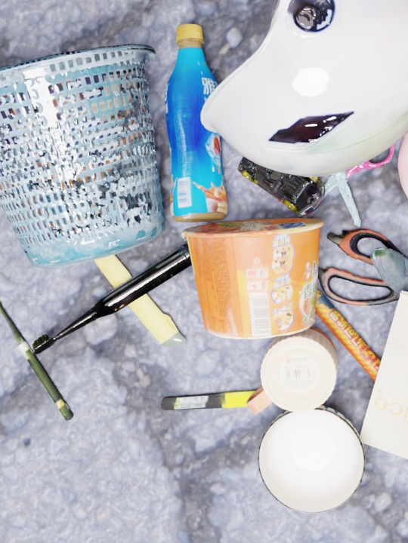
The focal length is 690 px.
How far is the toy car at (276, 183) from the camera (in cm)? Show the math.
Edges: (238, 170), (323, 194)
Actual size ≈ 10.0 cm
Apparent size = sqrt((323 - 238)^2 + (194 - 170)^2) = 88 px
Depth = focal length * actual size / apparent size = 690 * 10.0 / 88 = 78.4 cm
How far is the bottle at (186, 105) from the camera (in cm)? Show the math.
Edges: (189, 23), (199, 221)
Actual size ≈ 22.4 cm
Apparent size = sqrt((199 - 189)^2 + (221 - 23)^2) = 198 px
Depth = focal length * actual size / apparent size = 690 * 22.4 / 198 = 78.1 cm
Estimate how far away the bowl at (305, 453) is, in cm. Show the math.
Edges: (258, 459), (364, 459)
Actual size ≈ 11.9 cm
Apparent size = 364 - 258 = 106 px
Depth = focal length * actual size / apparent size = 690 * 11.9 / 106 = 77.5 cm
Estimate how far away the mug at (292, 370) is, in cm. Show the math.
Edges: (260, 370), (337, 370)
Actual size ≈ 8.4 cm
Apparent size = 337 - 260 = 77 px
Depth = focal length * actual size / apparent size = 690 * 8.4 / 77 = 75.3 cm
